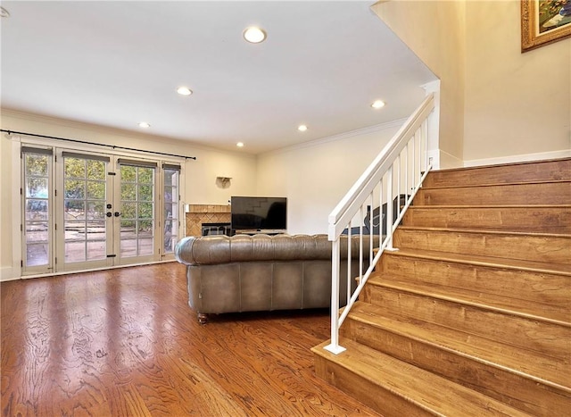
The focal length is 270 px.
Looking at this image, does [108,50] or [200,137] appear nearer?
[108,50]

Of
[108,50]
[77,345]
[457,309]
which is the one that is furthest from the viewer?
[108,50]

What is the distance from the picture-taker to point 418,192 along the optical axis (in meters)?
2.70

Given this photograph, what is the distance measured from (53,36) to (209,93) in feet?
4.81

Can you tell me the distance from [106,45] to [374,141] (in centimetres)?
389

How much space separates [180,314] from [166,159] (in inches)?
146

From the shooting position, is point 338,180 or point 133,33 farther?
point 338,180

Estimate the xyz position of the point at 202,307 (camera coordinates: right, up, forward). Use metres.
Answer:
(-0.76, -0.91, 2.43)

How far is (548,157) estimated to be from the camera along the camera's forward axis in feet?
10.2

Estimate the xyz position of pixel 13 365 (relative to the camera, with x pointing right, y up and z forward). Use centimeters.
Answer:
(-179, -104, 175)

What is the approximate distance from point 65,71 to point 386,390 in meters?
3.92

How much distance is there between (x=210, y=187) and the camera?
609cm

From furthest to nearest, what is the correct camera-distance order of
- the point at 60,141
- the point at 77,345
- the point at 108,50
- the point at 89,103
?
the point at 60,141, the point at 89,103, the point at 108,50, the point at 77,345

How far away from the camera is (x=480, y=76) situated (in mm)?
3564

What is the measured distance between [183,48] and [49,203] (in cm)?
362

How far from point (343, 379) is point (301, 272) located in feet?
3.73

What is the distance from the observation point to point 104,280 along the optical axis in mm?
3922

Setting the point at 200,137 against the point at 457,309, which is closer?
the point at 457,309

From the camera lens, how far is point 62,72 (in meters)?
2.79

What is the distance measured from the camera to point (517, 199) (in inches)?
85.6

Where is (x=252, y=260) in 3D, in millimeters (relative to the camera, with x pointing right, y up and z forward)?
(-311, -480, 2463)

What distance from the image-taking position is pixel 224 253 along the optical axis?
7.82 ft

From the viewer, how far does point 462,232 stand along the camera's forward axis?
1944 mm
